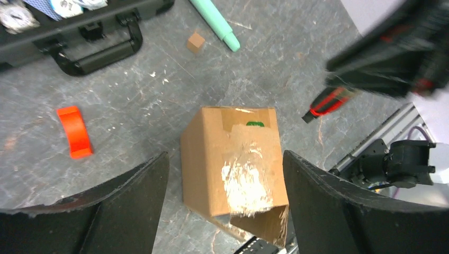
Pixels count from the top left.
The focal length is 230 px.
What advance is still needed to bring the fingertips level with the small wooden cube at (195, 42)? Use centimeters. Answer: About 32.5 centimeters along the axis.
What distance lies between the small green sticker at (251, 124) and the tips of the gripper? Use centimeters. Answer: About 12.1 centimeters.
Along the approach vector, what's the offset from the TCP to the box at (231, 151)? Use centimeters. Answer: 5.7 centimeters in the pointing direction.
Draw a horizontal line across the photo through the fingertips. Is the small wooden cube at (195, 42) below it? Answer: No.
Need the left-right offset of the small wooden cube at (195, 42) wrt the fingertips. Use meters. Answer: 0.058 meters to the left or so.
